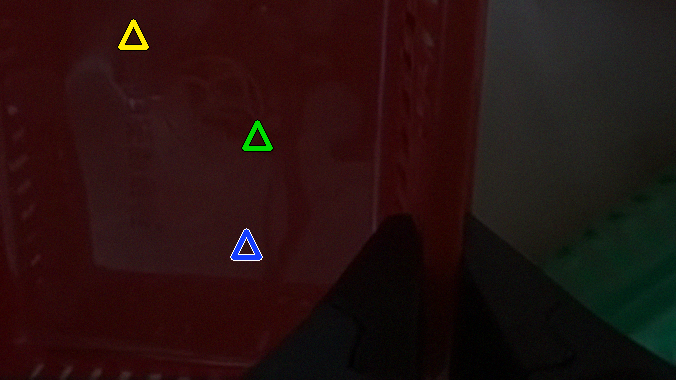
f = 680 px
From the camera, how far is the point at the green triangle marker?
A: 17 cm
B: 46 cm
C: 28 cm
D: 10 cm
A
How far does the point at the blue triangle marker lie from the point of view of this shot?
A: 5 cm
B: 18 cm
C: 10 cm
B
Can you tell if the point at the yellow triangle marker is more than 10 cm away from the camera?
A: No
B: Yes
B
